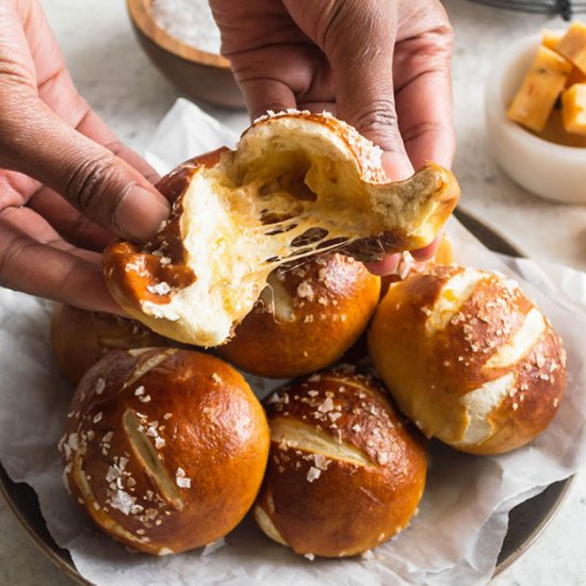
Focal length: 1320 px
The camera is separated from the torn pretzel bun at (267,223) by 0.400m.
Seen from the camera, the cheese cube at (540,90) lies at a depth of 0.539m.
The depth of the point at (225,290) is 0.389m.
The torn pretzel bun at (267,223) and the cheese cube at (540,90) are 0.187m apart.
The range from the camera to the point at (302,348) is 0.441m.
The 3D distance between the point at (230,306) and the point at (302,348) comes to 0.057m.
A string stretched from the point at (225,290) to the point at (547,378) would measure 0.118m.
